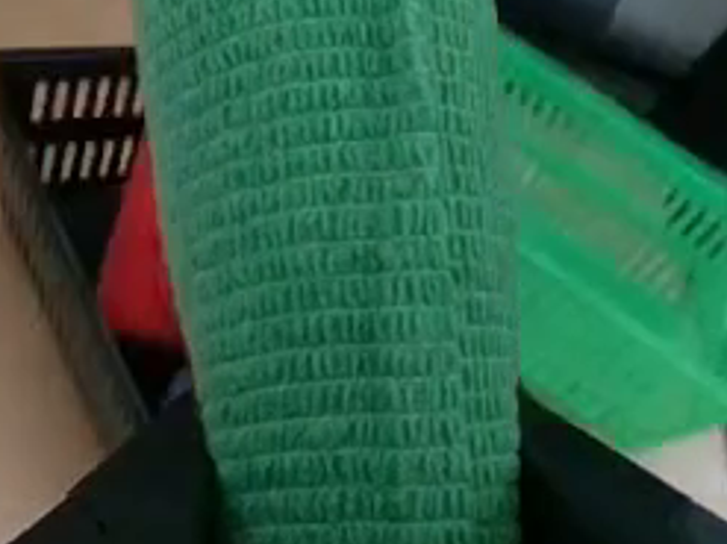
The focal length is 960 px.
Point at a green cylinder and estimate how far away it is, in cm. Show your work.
Pixel: (342, 219)
Endpoints: (171, 279), (510, 241)
Size in the image = sqrt((510 - 171)^2 + (279 - 241)^2) = 341 px
Physical size ≈ 3.1 cm
Distance from the camera = focal length * physical size / size in the image = 960 * 3.1 / 341 = 8.7 cm
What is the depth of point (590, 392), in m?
0.327
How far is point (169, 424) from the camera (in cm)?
9.1
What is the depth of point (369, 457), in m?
0.078
